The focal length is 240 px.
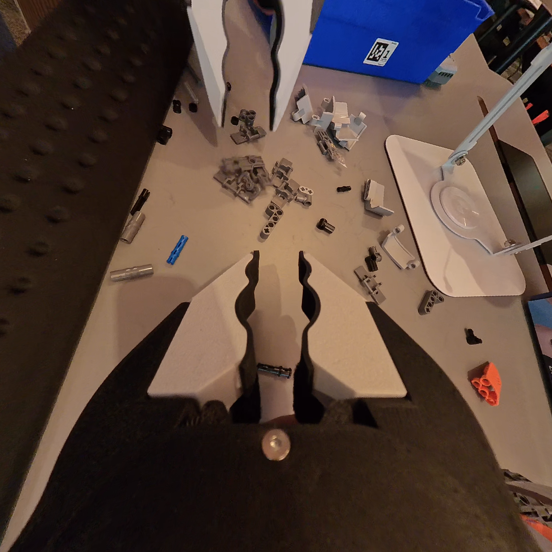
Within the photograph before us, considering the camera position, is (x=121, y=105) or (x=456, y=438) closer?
(x=456, y=438)

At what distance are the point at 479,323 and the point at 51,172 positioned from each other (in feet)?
1.273

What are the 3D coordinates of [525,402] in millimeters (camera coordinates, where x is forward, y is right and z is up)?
(237, 248, -126)

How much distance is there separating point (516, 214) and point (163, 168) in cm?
48.8

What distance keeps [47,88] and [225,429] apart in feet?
0.809

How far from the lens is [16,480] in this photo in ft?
0.363

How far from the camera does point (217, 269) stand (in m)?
0.185

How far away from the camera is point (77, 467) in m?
0.049

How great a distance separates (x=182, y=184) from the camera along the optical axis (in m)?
0.201

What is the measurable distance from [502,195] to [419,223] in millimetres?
218

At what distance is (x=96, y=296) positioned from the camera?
154mm

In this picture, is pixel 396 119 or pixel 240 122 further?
pixel 396 119

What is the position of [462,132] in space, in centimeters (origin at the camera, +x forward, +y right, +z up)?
(40.4, 31.3, 24.0)

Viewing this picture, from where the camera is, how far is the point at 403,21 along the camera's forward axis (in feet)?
0.998

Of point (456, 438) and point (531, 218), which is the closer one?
point (456, 438)

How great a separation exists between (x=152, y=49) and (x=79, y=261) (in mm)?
203

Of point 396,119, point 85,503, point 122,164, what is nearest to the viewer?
point 85,503

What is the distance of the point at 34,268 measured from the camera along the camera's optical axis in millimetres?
130

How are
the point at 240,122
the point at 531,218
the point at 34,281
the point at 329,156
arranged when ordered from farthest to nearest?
the point at 531,218, the point at 329,156, the point at 240,122, the point at 34,281

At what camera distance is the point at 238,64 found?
278 mm

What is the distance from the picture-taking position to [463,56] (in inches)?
21.38

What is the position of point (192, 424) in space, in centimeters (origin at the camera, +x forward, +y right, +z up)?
(6.2, -2.1, -3.8)

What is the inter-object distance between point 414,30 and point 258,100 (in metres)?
0.247
